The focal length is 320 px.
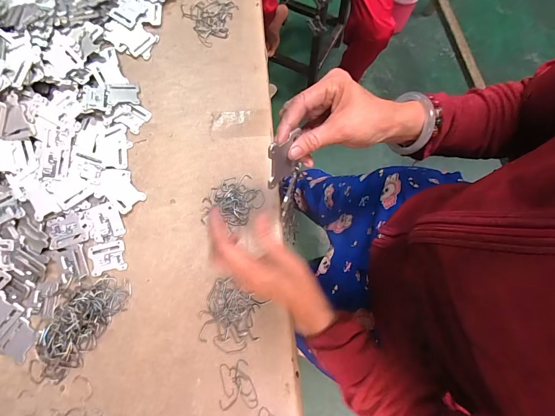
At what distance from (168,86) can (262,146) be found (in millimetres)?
195

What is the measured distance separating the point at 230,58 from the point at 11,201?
0.400 meters

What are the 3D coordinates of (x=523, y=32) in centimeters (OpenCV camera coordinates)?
(113.0, -81.2, 151.5)

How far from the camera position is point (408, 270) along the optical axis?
0.381m

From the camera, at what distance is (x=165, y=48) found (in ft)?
1.790

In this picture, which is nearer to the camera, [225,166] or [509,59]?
[225,166]

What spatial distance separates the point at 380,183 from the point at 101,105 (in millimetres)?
483

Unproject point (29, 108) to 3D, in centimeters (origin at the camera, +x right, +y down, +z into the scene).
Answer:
(-36.4, -14.5, 45.4)

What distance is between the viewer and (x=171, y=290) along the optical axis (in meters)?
0.449

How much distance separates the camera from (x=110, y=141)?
0.494 meters

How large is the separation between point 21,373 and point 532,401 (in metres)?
0.559

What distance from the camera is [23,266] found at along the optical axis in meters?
0.439

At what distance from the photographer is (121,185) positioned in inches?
18.79

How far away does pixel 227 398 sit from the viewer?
412 mm

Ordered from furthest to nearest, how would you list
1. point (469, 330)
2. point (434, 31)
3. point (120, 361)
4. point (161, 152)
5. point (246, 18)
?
point (434, 31), point (246, 18), point (161, 152), point (120, 361), point (469, 330)

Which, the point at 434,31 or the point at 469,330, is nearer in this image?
the point at 469,330

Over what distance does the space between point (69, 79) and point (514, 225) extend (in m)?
0.612

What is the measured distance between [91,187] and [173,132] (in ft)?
0.488

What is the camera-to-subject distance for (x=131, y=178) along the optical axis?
48.6 centimetres

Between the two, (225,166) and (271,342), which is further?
(225,166)

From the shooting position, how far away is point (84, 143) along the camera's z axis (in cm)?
48.1

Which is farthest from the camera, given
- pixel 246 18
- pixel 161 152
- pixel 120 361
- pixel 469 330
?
pixel 246 18

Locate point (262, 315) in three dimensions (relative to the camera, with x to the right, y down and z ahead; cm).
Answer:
(-2.1, 14.6, 43.5)
